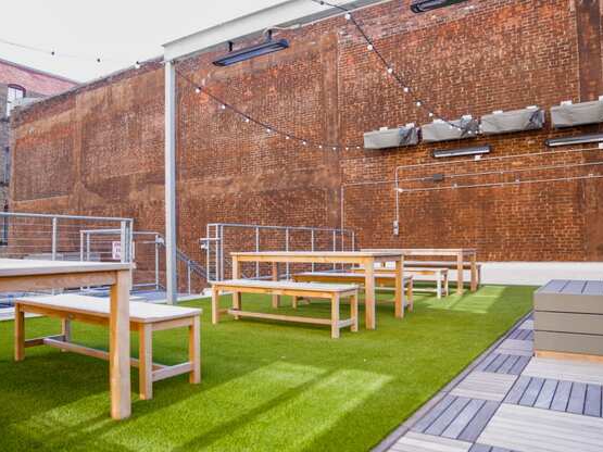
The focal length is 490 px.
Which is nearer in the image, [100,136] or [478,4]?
[478,4]

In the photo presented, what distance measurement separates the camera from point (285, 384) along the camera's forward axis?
8.41ft

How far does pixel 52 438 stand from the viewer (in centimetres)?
187

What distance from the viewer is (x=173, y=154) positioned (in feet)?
20.4

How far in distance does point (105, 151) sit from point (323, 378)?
43.9 ft

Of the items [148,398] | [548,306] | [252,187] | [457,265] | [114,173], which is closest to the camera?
[148,398]

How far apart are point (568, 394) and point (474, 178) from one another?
6.24m

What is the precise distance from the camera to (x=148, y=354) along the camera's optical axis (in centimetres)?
234

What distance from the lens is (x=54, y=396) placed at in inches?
94.1

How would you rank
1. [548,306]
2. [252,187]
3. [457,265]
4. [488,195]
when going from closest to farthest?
[548,306] → [457,265] → [488,195] → [252,187]

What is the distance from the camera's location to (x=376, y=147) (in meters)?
9.03

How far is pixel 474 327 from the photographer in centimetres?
421

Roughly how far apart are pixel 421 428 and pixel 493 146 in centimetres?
697

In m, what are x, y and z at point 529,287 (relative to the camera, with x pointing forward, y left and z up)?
(7.34, -3.40, -0.91)

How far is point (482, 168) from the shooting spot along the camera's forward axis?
26.7 feet

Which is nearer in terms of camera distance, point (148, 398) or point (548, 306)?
point (148, 398)

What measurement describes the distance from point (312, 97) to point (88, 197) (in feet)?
27.1

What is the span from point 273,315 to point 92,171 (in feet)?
40.5

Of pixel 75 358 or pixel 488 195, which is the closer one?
pixel 75 358

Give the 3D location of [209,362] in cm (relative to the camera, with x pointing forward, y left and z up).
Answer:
(305, 57, -84)

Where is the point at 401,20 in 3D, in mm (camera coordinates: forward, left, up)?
(9088, -1844, 3798)

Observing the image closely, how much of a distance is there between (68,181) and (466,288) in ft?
42.3

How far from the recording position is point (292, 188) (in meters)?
10.3
